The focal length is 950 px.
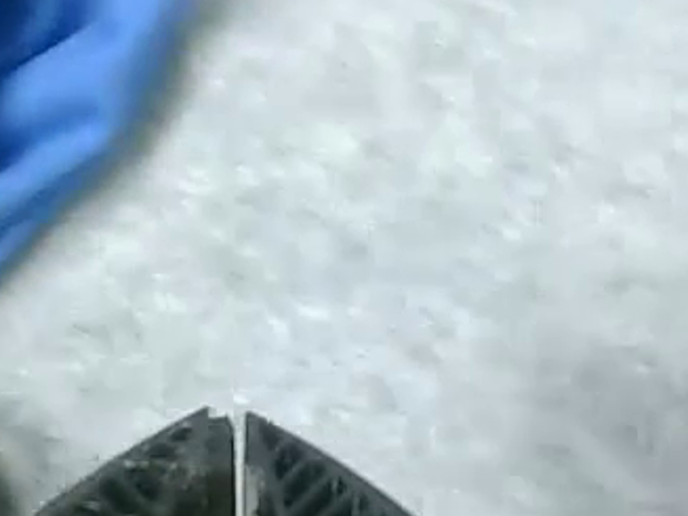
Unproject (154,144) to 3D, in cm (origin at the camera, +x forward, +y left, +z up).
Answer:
(21.4, 4.2, 2.5)

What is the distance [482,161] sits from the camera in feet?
0.717

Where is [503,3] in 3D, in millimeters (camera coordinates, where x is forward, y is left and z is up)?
(220, -36, 57)

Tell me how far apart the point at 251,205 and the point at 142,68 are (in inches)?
1.48

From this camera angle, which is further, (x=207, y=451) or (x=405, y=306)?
(x=405, y=306)

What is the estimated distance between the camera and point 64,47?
0.197 meters

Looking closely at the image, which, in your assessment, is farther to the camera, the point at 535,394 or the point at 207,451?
the point at 535,394

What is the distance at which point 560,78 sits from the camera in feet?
0.724

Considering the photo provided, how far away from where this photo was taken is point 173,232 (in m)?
0.213

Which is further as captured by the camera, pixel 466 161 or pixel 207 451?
pixel 466 161

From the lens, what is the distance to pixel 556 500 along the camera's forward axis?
21.6 cm

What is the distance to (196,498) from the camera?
0.119 meters

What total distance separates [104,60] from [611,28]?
0.112 metres

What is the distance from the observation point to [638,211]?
0.220 metres

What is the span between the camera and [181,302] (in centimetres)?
21.2

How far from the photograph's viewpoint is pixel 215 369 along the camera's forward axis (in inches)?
8.35

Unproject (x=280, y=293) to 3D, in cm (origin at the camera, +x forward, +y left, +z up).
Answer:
(21.4, 1.4, -0.8)

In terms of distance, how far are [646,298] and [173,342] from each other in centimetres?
10.7

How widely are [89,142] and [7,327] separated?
4.6cm

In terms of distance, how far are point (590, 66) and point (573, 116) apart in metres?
0.012

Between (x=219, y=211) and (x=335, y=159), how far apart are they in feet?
0.094
